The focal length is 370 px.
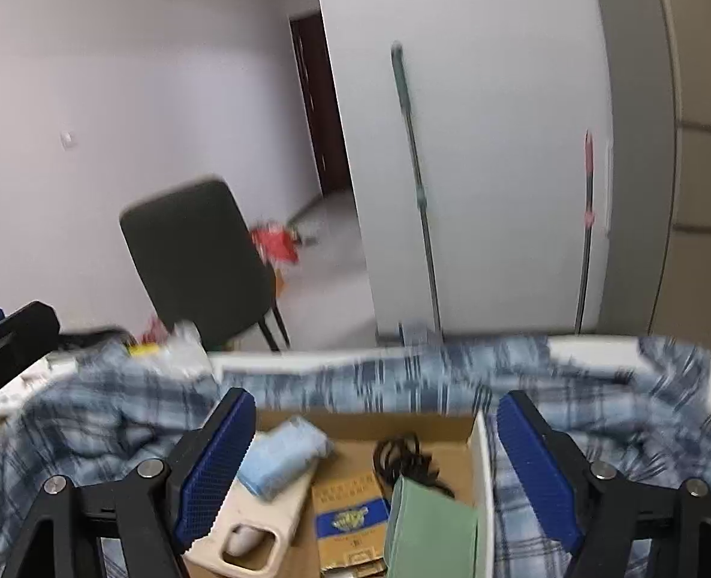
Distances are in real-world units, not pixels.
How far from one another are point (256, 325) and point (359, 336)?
65.3 cm

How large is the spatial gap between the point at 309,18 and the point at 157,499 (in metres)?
4.319

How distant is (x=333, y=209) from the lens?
372.7 cm

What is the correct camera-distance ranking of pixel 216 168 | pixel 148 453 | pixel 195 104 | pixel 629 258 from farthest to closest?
pixel 216 168 > pixel 195 104 > pixel 629 258 > pixel 148 453

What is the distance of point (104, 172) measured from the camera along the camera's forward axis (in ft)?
4.917

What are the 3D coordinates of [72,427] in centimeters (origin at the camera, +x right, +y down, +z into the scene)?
(-30.7, 14.6, 28.9)

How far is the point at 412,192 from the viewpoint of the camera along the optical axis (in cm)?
125.6

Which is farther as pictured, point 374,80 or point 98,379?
point 374,80

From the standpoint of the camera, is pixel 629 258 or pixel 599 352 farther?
pixel 629 258

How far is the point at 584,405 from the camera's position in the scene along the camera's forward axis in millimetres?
269

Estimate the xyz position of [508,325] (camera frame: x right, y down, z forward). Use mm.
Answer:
(616, 148, 1399)

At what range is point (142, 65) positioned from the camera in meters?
1.614

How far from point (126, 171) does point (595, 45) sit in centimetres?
218.8

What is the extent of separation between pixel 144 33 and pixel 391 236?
198.3 centimetres

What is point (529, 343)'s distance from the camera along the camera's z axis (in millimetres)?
385

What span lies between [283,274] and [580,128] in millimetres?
2075

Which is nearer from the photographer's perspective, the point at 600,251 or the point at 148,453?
the point at 148,453

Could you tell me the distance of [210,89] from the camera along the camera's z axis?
7.408ft

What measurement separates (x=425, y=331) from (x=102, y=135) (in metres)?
1.877

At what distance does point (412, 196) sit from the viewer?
126.4cm

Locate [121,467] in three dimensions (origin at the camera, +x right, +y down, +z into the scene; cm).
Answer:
(-24.8, 18.4, 29.5)

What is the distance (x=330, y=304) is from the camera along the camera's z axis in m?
2.099

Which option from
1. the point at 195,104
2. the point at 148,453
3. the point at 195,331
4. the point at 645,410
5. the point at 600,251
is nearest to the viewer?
the point at 645,410
